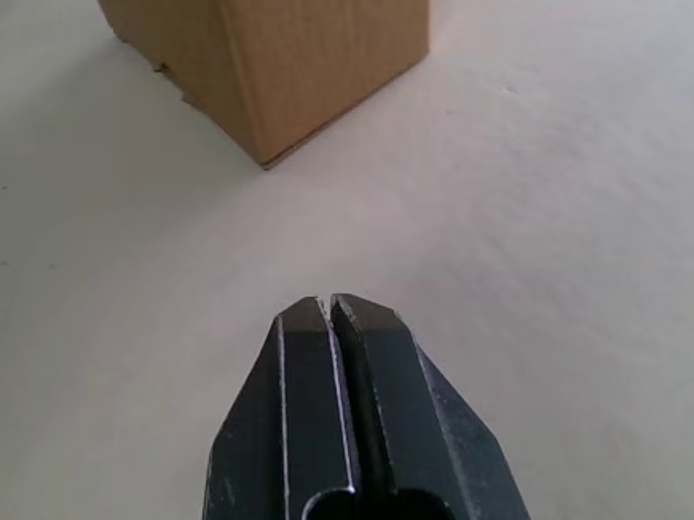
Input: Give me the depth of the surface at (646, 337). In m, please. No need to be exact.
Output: 0.14
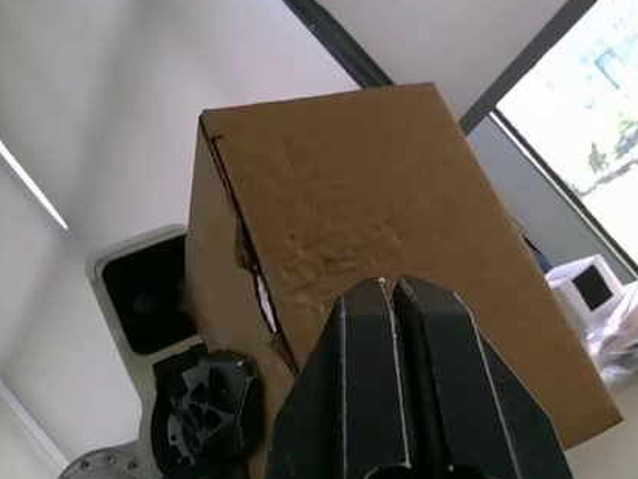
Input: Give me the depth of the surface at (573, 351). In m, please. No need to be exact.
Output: 0.12
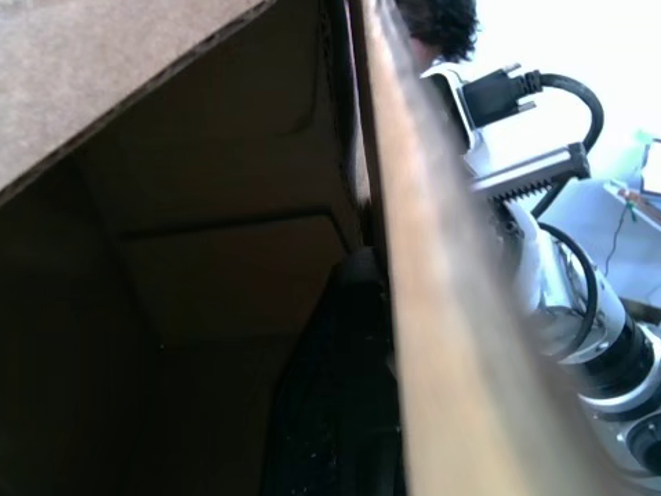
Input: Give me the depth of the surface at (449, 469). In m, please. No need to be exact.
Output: 0.05
